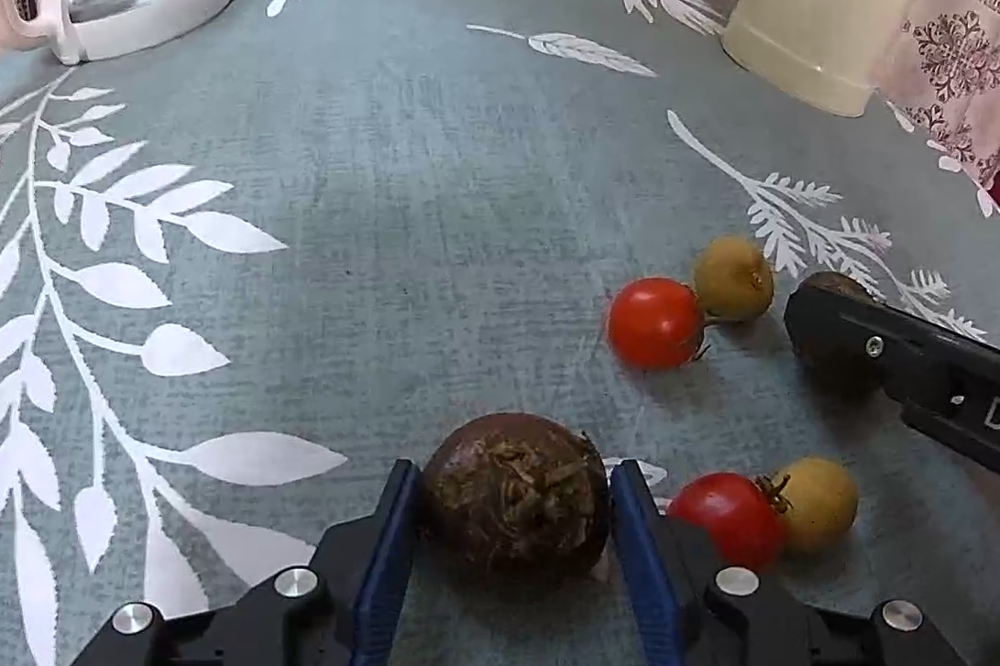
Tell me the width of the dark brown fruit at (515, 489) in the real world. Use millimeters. about 37 mm
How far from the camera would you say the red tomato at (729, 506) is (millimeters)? about 114 mm
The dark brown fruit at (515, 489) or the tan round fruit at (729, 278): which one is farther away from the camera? the tan round fruit
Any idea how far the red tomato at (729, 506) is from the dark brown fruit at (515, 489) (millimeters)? about 48 mm
